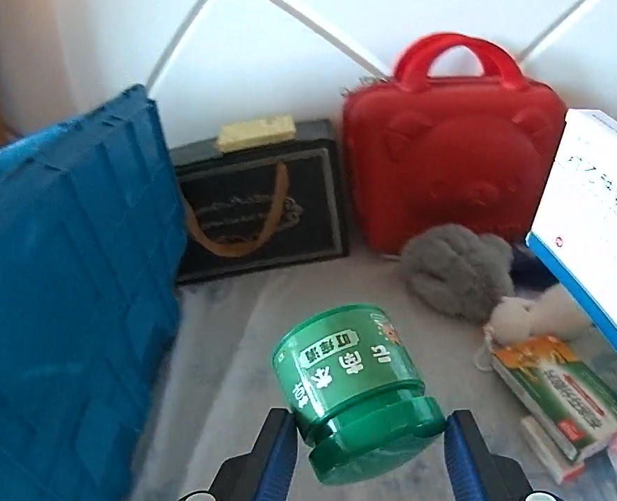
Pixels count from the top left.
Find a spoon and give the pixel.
I'd need a view that shows the spoon, and this one doesn't.
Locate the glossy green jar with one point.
(356, 391)
